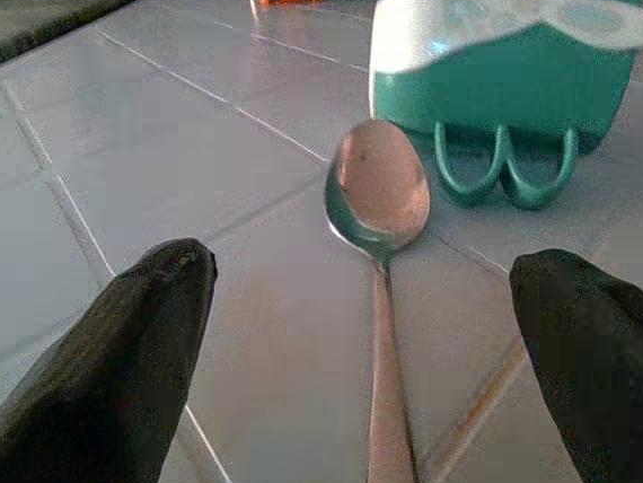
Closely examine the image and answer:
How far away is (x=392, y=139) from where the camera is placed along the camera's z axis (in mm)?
187

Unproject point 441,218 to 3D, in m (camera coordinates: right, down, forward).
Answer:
(0.046, -0.009, 0.176)

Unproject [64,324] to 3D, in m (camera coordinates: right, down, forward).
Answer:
(-0.080, 0.026, 0.143)

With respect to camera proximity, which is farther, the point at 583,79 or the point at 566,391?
the point at 583,79

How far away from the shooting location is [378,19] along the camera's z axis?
0.663 feet

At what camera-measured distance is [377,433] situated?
0.362 feet

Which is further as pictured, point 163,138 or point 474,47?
point 163,138

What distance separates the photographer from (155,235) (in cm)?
17.7

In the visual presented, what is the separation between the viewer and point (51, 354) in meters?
0.06

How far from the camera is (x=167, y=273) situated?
0.259ft

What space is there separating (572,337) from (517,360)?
51 millimetres

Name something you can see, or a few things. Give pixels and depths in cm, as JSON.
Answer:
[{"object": "teal holder", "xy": [503, 76], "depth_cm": 17.5}, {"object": "spoon", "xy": [379, 201], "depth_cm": 17.3}]

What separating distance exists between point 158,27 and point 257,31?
11.4 centimetres

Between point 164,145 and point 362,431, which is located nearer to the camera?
point 362,431

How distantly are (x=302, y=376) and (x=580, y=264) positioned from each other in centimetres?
7.3

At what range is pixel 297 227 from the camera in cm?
17.6

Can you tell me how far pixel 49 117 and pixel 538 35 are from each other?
271 mm

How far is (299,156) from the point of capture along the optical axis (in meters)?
0.22
